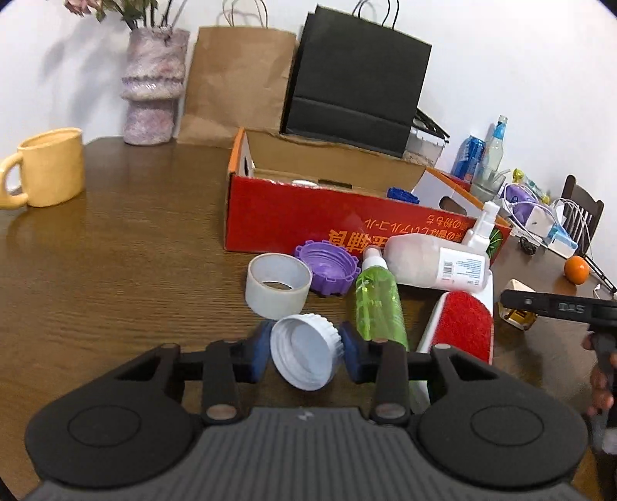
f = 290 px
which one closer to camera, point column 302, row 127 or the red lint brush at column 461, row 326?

That would be the red lint brush at column 461, row 326.

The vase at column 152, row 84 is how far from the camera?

0.397 m.

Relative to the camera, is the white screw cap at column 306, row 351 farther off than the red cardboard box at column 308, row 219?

No.

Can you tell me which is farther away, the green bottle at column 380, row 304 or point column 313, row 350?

The green bottle at column 380, row 304 is the more distant one.

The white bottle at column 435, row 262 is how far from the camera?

It's 0.206 m away.

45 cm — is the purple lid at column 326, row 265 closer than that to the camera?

Yes.

